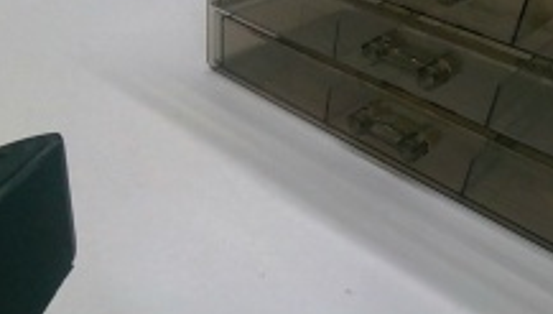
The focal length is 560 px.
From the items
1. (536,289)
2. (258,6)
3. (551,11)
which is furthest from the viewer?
(258,6)

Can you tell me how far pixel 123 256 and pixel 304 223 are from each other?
67 millimetres

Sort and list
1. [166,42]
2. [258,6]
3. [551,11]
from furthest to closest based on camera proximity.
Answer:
[166,42] → [258,6] → [551,11]

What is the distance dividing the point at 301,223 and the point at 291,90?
79mm

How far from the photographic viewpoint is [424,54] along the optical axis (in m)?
0.21

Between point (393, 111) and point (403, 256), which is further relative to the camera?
point (393, 111)

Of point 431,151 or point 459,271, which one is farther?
point 431,151

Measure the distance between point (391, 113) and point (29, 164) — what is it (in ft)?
0.57

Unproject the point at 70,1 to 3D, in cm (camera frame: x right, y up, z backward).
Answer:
(-13.8, 10.4, -36.5)

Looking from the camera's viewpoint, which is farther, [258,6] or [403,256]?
[258,6]

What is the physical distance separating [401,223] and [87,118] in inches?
5.89

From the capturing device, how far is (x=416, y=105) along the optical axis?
220mm

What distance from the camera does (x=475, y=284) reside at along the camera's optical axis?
0.637 feet

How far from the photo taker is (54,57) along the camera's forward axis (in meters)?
0.30

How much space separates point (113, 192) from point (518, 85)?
156mm

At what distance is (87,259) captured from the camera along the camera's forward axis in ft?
0.63

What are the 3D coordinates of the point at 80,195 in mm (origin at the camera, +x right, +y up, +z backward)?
(-76, -15, -218)

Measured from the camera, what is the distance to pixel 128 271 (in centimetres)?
19.0

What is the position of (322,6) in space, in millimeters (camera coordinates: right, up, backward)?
(20, 64, -233)

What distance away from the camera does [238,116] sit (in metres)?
0.27

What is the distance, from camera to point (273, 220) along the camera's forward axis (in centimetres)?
21.3

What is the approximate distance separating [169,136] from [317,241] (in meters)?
0.09

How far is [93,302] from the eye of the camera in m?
0.18
